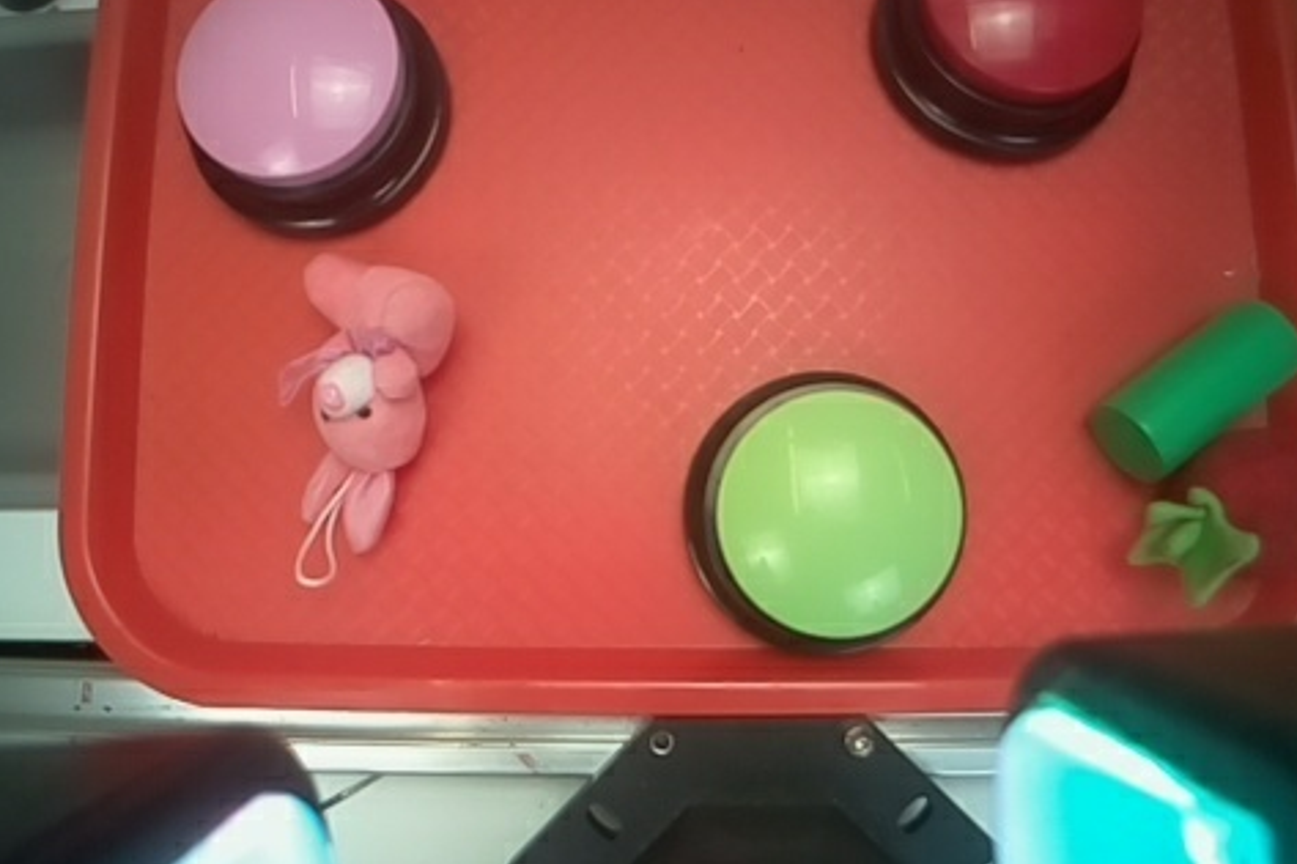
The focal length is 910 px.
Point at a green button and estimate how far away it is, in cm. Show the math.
Position in the image: (826, 508)
Edges: (837, 385), (837, 640)
Size in the image = 640 - 385 = 255 px
Physical size ~ 7.3 cm
Depth = focal length * physical size / size in the image = 910 * 7.3 / 255 = 26.1 cm
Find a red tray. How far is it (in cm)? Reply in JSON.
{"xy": [673, 174], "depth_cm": 29.8}
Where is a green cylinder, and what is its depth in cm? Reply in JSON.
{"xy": [1196, 390], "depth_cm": 27.0}
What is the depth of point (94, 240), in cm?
28.1
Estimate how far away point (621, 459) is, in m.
0.292
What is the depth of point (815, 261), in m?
0.296
